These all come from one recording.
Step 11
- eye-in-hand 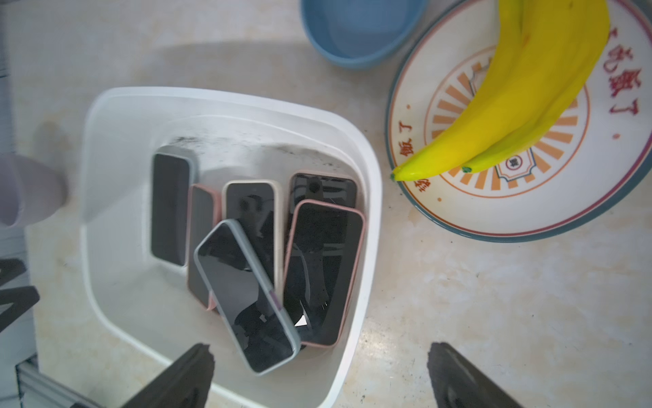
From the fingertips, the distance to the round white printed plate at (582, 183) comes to 0.247 m.
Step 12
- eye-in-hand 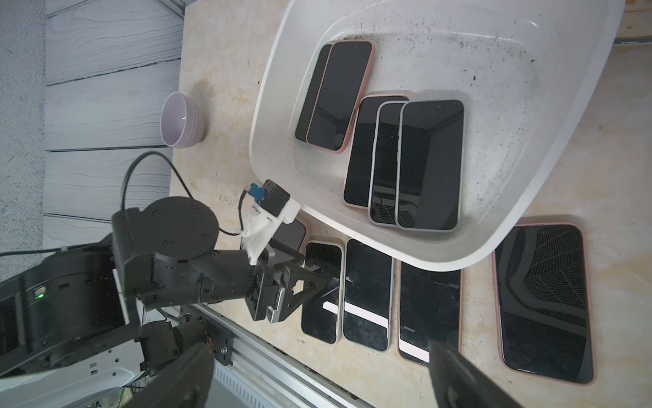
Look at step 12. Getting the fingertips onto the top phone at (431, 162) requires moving 0.136 m to the right, 0.013 m up and 0.222 m forward.
